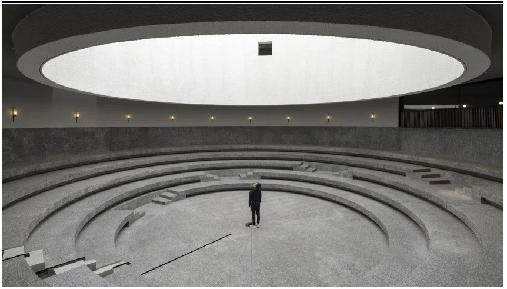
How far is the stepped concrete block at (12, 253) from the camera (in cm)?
498.0
